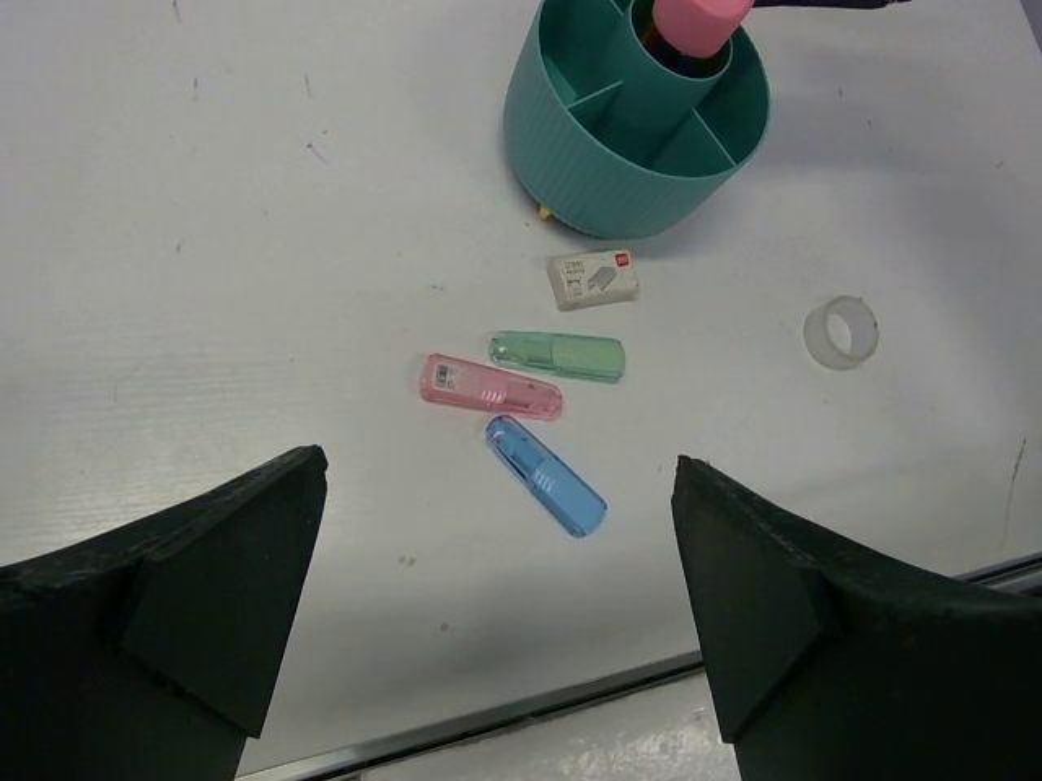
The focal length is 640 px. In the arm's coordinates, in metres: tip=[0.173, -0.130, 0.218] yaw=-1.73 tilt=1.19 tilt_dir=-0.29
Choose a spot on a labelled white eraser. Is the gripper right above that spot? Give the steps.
Labelled white eraser: at (595, 277)
Spot straight below the gripper: (386, 533)
Gap right in the picture ≈ 0.116 m
Gap up in the picture ≈ 0.160 m
Picture right, in the arm's axes = (cos(yaw), sin(yaw)) = (cos(-1.73), sin(-1.73)) = (-0.159, -0.987)
Picture up, in the arm's axes = (-sin(yaw), cos(yaw)) = (0.987, -0.159)
Move = gap right × picture right + gap up × picture up = 0.116 × (-0.159, -0.987) + 0.160 × (0.987, -0.159) = (0.139, -0.140) m
Goal = tip + move = (0.173, -0.130) + (0.139, -0.140) = (0.312, -0.270) m
Length of the move = √(0.139² + (-0.140)²) = 0.197 m
Lined up (within 0.02 m)? 0.197 ≥ 0.02, so no
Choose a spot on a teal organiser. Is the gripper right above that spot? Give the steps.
Teal organiser: at (674, 129)
Spot straight below the gripper: (386, 533)
Gap right in the picture ≈ 0.135 m
Gap up in the picture ≈ 0.224 m
Picture right, in the arm's axes = (cos(yaw), sin(yaw)) = (cos(-1.73), sin(-1.73)) = (-0.159, -0.987)
Picture up, in the arm's axes = (-sin(yaw), cos(yaw)) = (0.987, -0.159)
Move = gap right × picture right + gap up × picture up = 0.135 × (-0.159, -0.987) + 0.224 × (0.987, -0.159) = (0.200, -0.169) m
Goal = tip + move = (0.173, -0.130) + (0.200, -0.169) = (0.373, -0.299) m
Length of the move = √(0.200² + (-0.169)²) = 0.262 m
Lined up (within 0.02 m)? 0.262 ≥ 0.02, so no
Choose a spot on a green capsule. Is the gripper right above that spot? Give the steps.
Green capsule: at (559, 353)
Spot straight below the gripper: (386, 533)
Gap right in the picture ≈ 0.094 m
Gap up in the picture ≈ 0.109 m
Picture right, in the arm's axes = (cos(yaw), sin(yaw)) = (cos(-1.73), sin(-1.73)) = (-0.159, -0.987)
Picture up, in the arm's axes = (-sin(yaw), cos(yaw)) = (0.987, -0.159)
Move = gap right × picture right + gap up × picture up = 0.094 × (-0.159, -0.987) + 0.109 × (0.987, -0.159) = (0.093, -0.110) m
Goal = tip + move = (0.173, -0.130) + (0.093, -0.110) = (0.266, -0.240) m
Length of the move = √(0.093² + (-0.110)²) = 0.144 m
Lined up (within 0.02 m)? 0.144 ≥ 0.02, so no
